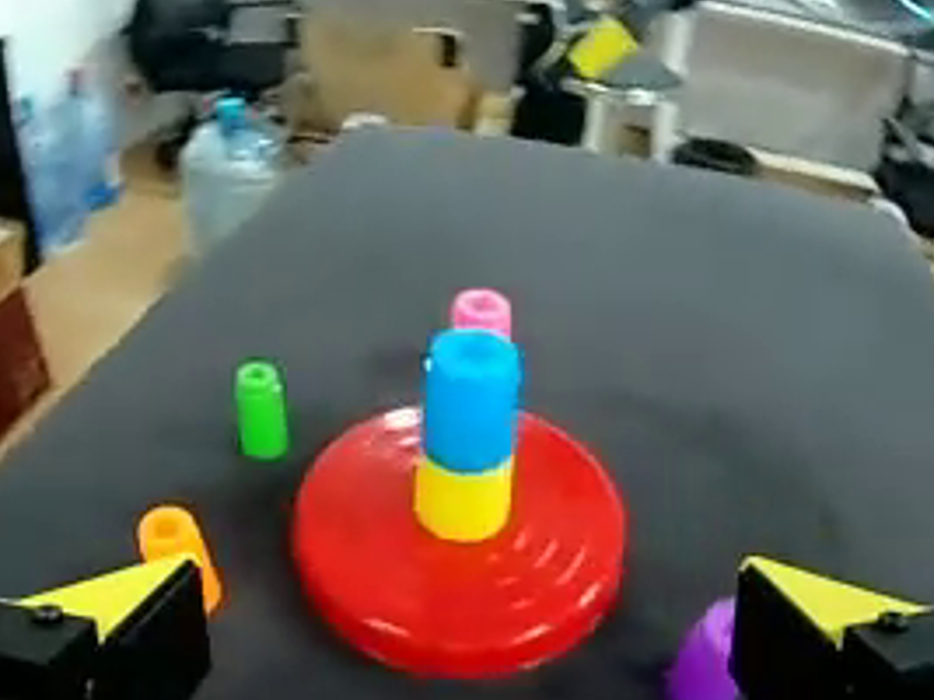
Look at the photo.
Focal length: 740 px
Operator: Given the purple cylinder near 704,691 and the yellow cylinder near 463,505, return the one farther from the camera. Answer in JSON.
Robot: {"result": "yellow cylinder"}
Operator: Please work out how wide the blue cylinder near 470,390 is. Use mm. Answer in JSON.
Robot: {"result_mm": 39}
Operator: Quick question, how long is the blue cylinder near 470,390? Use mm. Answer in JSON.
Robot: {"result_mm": 65}
